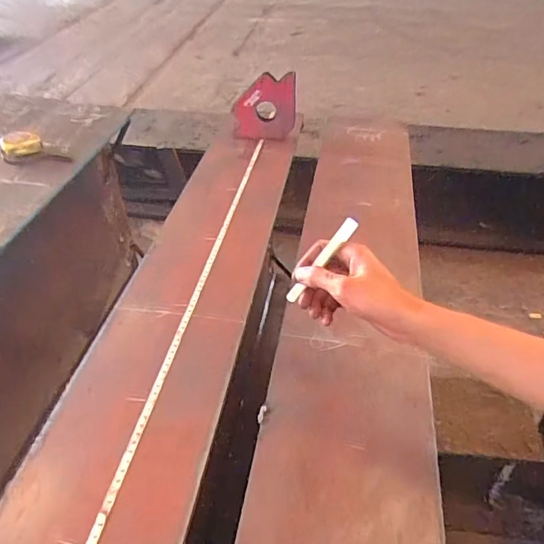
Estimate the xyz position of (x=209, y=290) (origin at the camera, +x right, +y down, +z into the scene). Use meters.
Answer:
(-0.087, 0.026, 0.673)

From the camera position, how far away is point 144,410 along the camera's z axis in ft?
1.734

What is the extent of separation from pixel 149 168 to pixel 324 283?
1.972 metres

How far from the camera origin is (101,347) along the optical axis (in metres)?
0.595

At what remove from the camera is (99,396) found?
0.549m

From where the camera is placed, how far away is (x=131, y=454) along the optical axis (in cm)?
49.1

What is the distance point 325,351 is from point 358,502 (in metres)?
0.178

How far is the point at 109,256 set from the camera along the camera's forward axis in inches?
50.52

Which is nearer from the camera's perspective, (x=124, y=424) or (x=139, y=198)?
(x=124, y=424)

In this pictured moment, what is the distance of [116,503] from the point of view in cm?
45.8

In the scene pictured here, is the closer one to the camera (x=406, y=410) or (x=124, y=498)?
(x=124, y=498)

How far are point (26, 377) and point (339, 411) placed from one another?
0.845 m

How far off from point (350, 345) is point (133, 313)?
0.930ft

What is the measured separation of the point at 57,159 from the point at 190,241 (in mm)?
342

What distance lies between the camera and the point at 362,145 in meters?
1.000

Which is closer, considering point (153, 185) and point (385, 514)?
point (385, 514)

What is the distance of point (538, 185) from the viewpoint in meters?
1.465

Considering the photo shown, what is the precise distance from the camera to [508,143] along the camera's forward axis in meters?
2.038

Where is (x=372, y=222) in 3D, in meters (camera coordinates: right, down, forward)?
(0.187, -0.093, 0.905)

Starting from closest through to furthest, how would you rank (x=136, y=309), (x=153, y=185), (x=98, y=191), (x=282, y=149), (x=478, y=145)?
1. (x=136, y=309)
2. (x=282, y=149)
3. (x=98, y=191)
4. (x=478, y=145)
5. (x=153, y=185)

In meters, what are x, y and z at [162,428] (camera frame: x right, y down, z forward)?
(-0.116, 0.165, 0.517)

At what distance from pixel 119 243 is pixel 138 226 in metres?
0.920

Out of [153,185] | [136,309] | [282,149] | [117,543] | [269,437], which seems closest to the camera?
[117,543]
